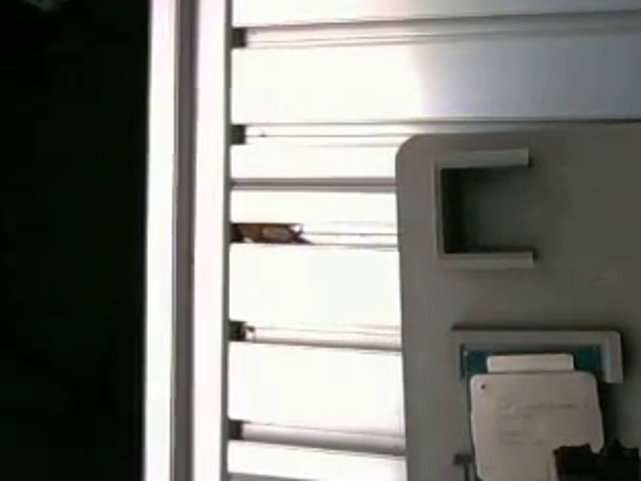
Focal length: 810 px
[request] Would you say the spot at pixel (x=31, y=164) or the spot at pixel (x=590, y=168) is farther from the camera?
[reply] the spot at pixel (x=31, y=164)
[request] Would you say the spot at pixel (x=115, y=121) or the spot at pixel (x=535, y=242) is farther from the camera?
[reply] the spot at pixel (x=115, y=121)
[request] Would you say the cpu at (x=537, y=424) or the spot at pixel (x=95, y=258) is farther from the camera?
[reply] the spot at pixel (x=95, y=258)
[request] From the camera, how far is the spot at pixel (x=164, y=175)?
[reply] 31.5 centimetres
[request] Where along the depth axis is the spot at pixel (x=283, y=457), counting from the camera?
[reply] 32.3 centimetres
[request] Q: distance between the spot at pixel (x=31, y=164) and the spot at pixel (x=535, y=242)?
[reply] 116.4 centimetres
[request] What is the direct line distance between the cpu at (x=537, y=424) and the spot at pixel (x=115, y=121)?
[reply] 108.7 centimetres
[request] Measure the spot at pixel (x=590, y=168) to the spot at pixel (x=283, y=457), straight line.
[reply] 15.8 centimetres
